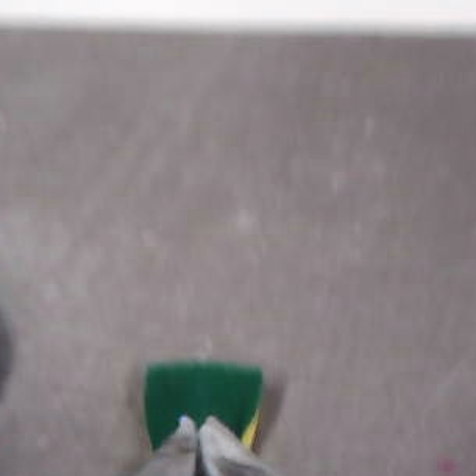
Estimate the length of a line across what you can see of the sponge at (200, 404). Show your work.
Actual size ≈ 6.5 cm
Edges: (144, 404), (261, 404)
Size in pixels = 261 − 144 = 117 px
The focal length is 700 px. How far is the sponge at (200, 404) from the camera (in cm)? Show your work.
Distance from the camera = focal length × actual size / size in pixels = 700 × 6.5 / 117 = 38.9 cm
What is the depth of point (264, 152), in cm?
60.3
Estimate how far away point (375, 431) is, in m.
0.401
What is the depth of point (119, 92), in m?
0.698
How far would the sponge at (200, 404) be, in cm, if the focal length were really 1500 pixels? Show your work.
Distance from the camera = focal length × actual size / size in pixels = 1500 × 6.5 / 117 = 83.3 cm
